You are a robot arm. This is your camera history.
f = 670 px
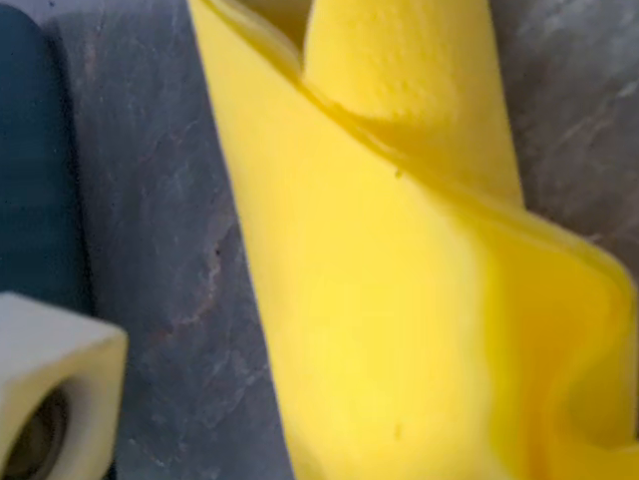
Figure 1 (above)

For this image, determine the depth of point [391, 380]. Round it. Depth: 10 centimetres.
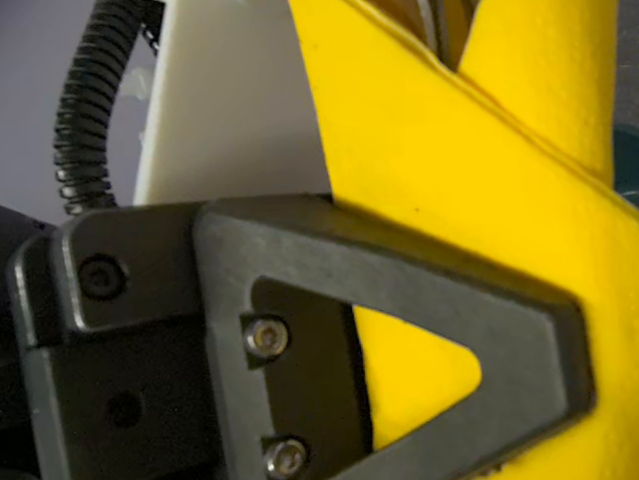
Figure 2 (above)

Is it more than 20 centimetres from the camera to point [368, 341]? No.
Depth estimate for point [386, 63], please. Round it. Depth: 11 centimetres.
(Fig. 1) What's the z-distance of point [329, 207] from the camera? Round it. Estimated at 10 centimetres.
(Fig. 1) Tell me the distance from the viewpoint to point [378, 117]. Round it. Maybe 9 centimetres.
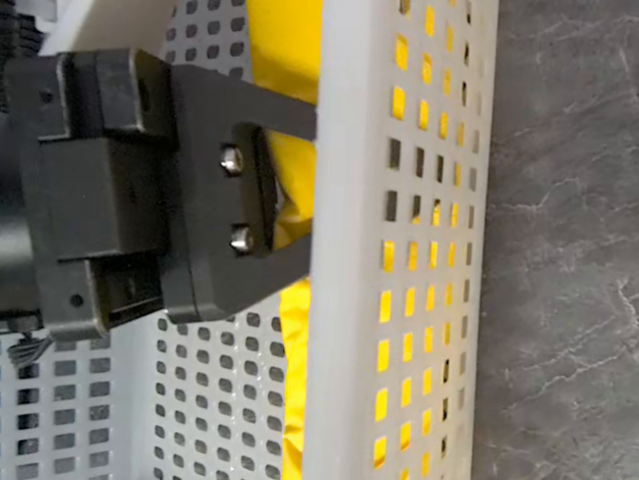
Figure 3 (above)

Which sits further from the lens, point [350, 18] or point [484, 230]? Looks like point [484, 230].
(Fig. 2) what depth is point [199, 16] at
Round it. Point [199, 16] sits about 15 centimetres away.
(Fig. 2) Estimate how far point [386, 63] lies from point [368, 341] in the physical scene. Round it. Looks like 5 centimetres.
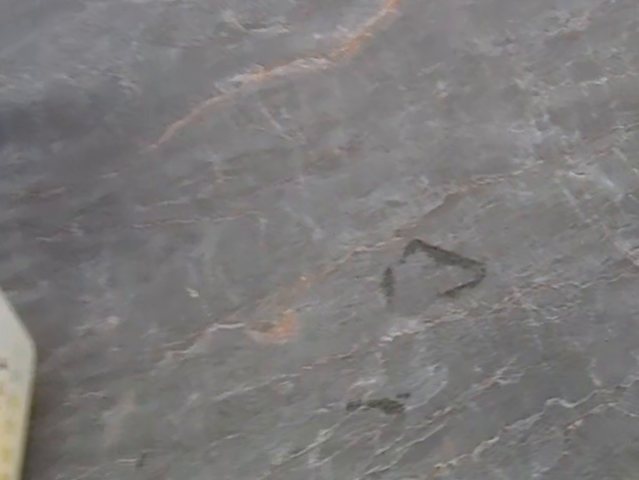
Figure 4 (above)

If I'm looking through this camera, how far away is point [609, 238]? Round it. I'd say 29 centimetres.
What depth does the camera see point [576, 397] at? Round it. 27 centimetres or so.
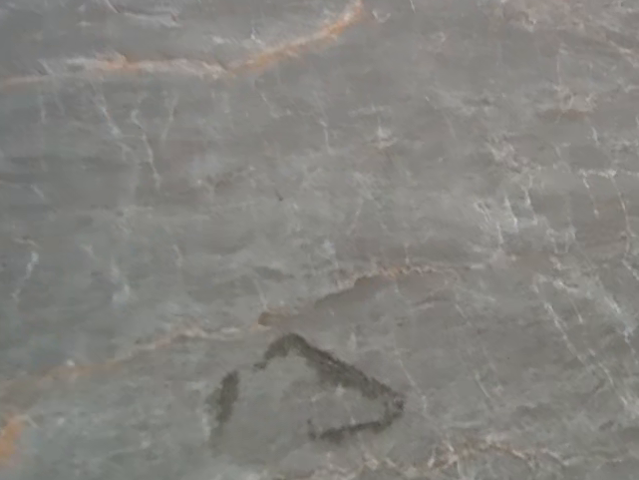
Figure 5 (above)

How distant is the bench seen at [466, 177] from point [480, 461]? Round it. They're about 10 centimetres apart.
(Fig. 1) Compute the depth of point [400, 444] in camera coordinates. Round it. Its depth is about 10 centimetres.
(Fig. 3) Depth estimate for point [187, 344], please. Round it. It's about 33 centimetres away.
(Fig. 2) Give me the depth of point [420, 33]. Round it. About 11 centimetres.
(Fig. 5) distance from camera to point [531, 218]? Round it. Close to 22 centimetres.
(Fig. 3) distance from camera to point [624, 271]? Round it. I'd estimate 18 centimetres.
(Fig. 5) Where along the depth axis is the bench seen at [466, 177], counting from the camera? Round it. 24 centimetres or so.
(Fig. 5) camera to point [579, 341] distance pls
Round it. Depth: 19 centimetres.
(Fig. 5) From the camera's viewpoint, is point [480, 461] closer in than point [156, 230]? Yes.
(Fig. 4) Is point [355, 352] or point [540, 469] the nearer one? Point [540, 469] is closer to the camera.
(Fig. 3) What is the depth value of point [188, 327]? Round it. Point [188, 327] sits about 33 centimetres away.
